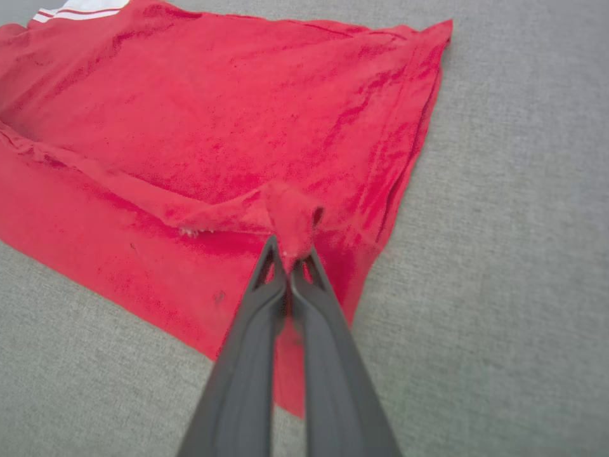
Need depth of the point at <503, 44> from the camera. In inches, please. 8.1
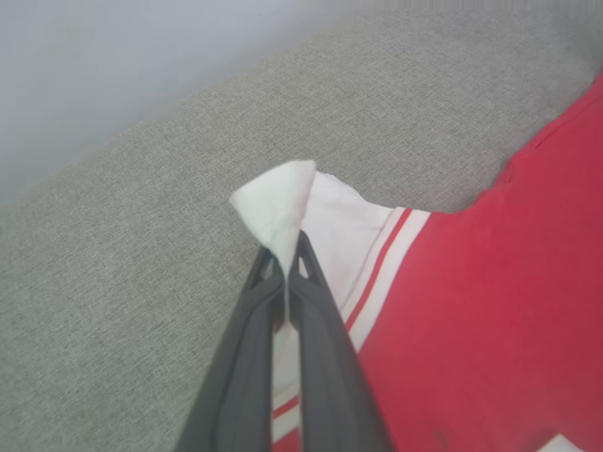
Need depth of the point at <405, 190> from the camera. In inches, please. 8.0
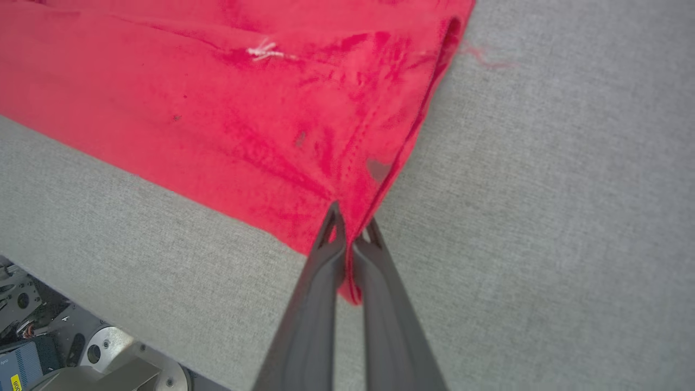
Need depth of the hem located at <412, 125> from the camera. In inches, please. 5.8
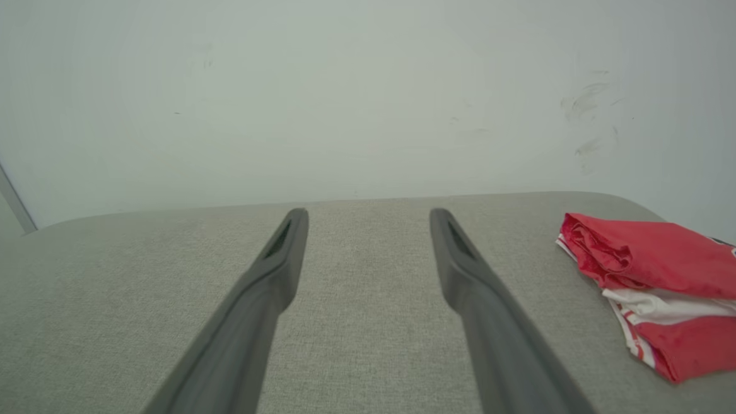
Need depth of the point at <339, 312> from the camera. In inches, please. 11.2
